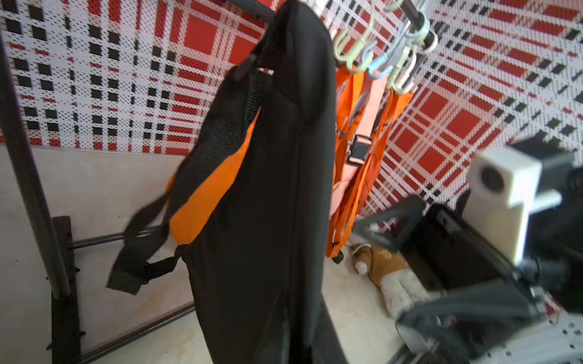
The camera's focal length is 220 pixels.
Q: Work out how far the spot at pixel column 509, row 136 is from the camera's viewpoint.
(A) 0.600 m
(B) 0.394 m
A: (A) 0.600 m
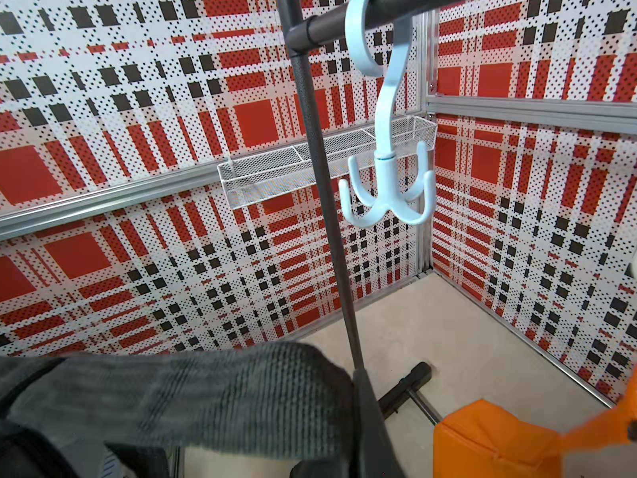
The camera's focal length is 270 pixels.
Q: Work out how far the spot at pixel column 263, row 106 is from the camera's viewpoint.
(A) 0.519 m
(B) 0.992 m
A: (A) 0.519 m
